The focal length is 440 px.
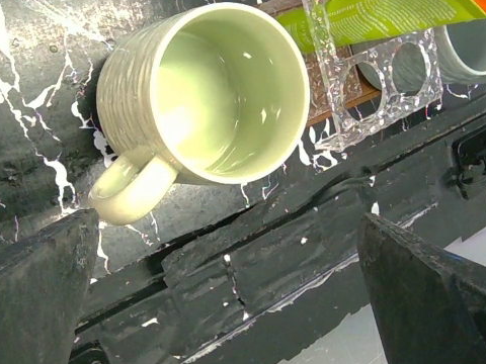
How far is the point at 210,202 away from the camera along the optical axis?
0.343 meters

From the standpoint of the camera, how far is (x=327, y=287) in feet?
1.352

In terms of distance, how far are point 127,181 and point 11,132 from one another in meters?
0.099

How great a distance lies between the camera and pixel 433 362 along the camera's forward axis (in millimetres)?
97

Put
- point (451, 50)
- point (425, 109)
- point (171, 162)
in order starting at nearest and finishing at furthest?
point (171, 162) < point (451, 50) < point (425, 109)

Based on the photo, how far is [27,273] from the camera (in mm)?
98

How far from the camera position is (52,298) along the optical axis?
112 millimetres

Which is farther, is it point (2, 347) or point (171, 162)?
point (171, 162)

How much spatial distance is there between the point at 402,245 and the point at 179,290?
25.4 centimetres

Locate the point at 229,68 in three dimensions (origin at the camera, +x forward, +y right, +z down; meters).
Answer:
(0.284, -0.009, -0.074)

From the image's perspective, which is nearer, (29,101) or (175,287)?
(29,101)

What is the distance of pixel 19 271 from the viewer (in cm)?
9.5

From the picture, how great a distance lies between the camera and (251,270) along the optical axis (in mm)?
372

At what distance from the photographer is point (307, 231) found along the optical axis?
399 millimetres

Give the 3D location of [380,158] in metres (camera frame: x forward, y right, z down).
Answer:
(0.441, 0.137, -0.023)

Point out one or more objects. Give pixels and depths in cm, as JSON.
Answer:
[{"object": "green mug", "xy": [218, 88], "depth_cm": 29.3}, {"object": "tubes", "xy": [394, 7], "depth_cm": 21.8}]

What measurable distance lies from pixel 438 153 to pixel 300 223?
0.197m

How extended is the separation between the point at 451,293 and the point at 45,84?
0.266 meters
